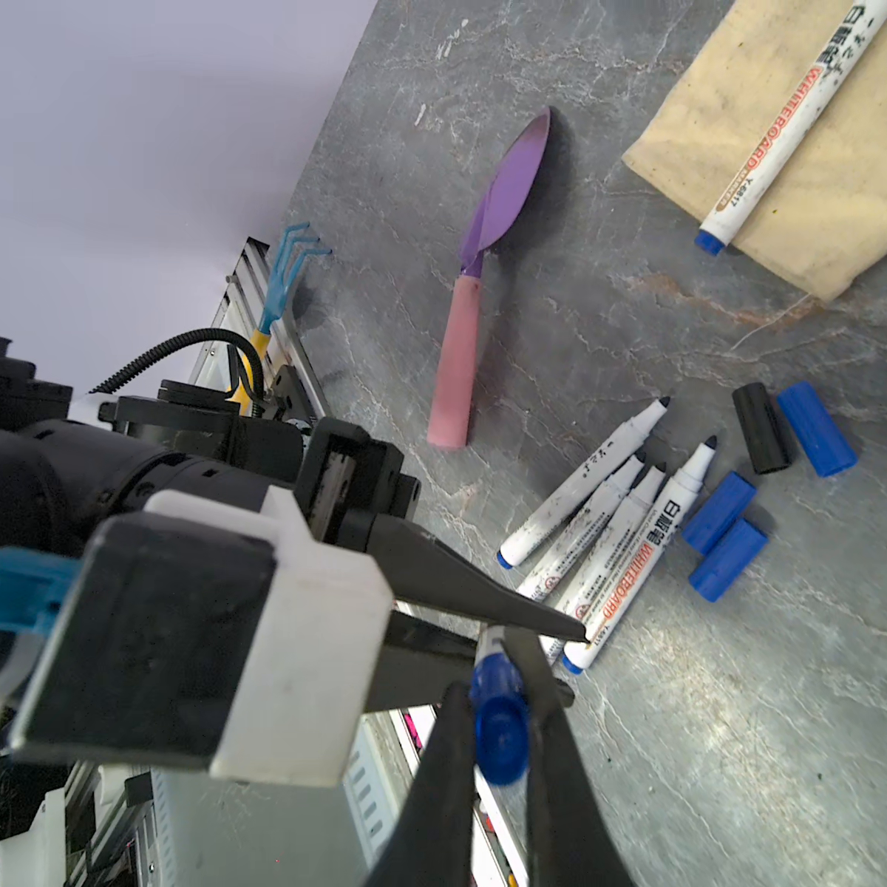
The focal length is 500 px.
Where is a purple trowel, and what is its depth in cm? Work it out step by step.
Location: (508, 189)
Opposite edges: (435, 445), (519, 134)
Size in the image = sqrt((519 - 435)^2 + (445 - 134)^2) = 322 px
Actual size ≈ 18.9 cm
Distance from the camera = focal length * actual size / size in the image = 500 * 18.9 / 322 = 29.3 cm
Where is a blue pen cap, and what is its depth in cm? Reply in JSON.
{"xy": [819, 435], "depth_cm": 18.7}
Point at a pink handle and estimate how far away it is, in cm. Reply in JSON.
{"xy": [449, 420], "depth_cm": 30.8}
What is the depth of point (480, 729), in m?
0.080
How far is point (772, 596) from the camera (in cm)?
20.1
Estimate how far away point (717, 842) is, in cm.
20.3
